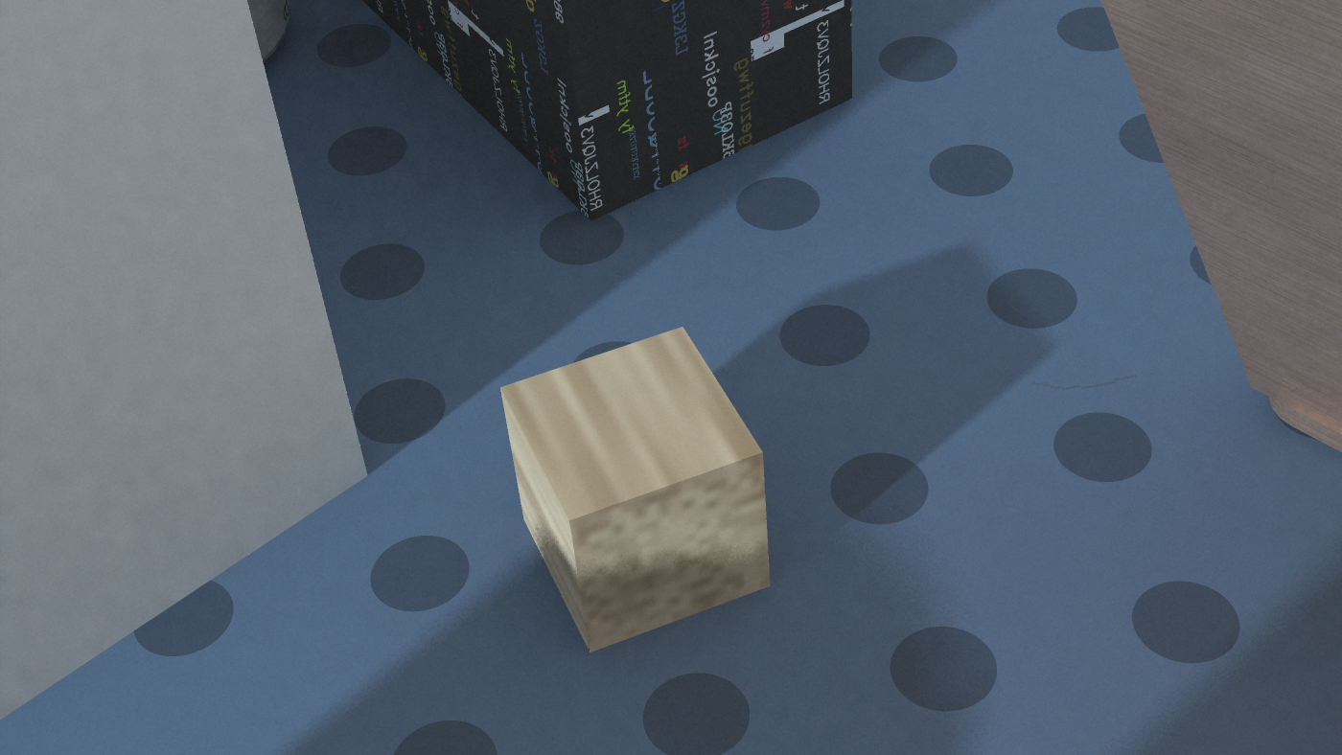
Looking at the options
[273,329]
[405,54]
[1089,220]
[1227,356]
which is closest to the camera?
[273,329]

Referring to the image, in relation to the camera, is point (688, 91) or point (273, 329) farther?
point (688, 91)

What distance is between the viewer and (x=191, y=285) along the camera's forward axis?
12.36 inches

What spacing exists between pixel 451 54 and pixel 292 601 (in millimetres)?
143

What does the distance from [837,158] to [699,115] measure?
31 millimetres

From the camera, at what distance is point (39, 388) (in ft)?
0.99

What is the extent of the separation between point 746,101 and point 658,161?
0.02 metres

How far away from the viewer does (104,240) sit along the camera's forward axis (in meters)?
0.30

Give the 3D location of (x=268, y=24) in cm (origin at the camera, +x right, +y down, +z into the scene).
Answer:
(-8.9, -7.8, 45.1)

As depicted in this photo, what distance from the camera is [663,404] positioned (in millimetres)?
326

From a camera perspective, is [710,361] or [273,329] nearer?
[273,329]

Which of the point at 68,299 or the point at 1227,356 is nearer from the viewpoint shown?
the point at 68,299

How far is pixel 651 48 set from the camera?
393mm

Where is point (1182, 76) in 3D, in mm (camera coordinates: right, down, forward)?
(64, -38, 254)

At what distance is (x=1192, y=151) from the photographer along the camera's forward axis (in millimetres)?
275

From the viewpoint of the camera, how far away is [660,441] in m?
0.32

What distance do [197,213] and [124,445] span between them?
40mm

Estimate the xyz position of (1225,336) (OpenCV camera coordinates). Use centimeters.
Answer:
(10.2, -0.8, 37.5)

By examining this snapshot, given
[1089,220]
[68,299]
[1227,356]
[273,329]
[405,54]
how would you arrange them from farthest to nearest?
[405,54] → [1089,220] → [1227,356] → [273,329] → [68,299]

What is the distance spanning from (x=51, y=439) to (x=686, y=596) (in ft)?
0.34

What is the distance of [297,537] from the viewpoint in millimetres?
355

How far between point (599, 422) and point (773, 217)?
9.8cm

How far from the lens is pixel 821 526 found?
13.73 inches
